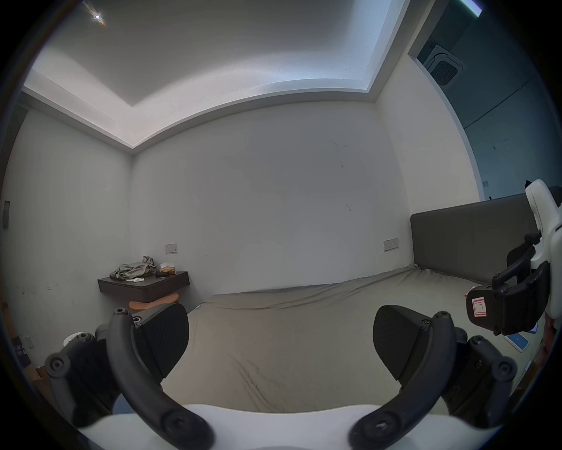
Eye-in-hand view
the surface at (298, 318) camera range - 0.87 meters
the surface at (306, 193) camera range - 1.42 meters
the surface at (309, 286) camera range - 1.36 meters
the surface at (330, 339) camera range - 0.61 meters
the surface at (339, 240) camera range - 1.39 meters
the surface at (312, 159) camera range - 1.43 meters
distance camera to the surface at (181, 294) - 1.49 meters
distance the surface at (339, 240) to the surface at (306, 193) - 0.50 meters
